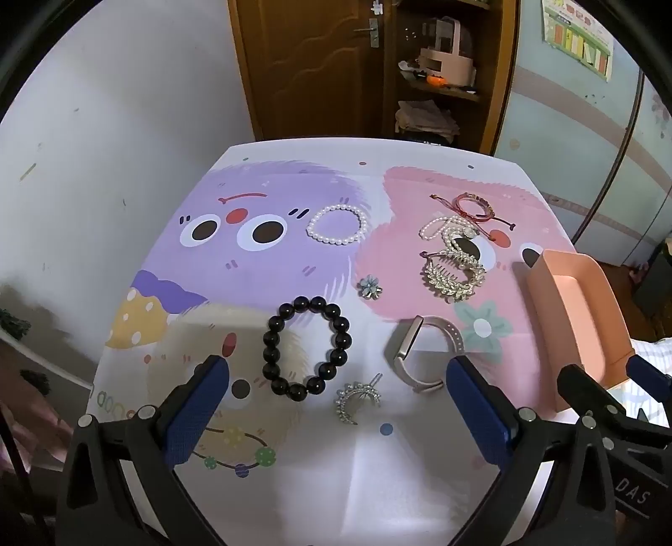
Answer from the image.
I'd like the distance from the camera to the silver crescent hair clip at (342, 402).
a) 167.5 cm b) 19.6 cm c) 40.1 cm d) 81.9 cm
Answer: b
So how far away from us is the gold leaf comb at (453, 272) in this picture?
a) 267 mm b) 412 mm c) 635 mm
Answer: a
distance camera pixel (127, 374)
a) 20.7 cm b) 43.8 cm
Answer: a
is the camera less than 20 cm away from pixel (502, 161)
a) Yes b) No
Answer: b
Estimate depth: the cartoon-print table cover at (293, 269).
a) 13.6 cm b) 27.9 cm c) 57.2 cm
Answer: b
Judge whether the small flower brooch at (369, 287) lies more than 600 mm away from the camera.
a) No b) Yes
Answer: a
